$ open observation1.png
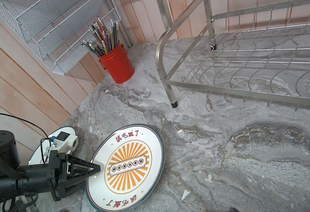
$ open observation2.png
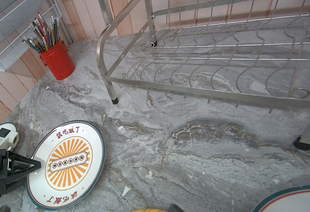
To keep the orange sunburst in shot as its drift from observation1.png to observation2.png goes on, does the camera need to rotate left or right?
left
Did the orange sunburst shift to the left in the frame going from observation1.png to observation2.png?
yes
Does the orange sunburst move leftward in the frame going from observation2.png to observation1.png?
no
